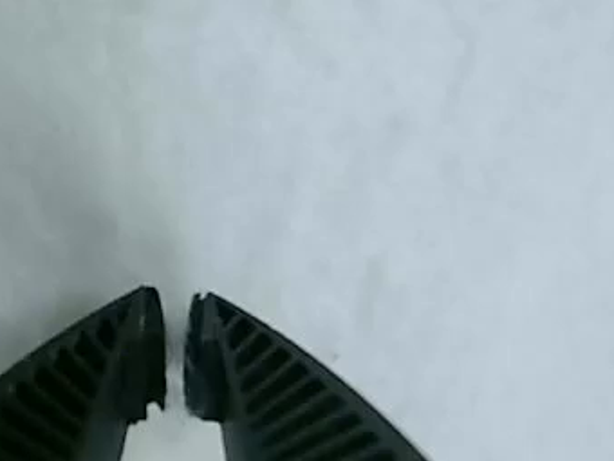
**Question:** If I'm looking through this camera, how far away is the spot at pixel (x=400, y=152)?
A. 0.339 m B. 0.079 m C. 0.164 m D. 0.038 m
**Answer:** C. 0.164 m

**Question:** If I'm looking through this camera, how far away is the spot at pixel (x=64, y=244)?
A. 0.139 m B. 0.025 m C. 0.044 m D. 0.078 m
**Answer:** A. 0.139 m

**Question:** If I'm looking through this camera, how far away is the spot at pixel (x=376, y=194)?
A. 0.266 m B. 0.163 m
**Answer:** B. 0.163 m

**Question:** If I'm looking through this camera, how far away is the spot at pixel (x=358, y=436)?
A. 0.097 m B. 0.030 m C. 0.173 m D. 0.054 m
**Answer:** A. 0.097 m

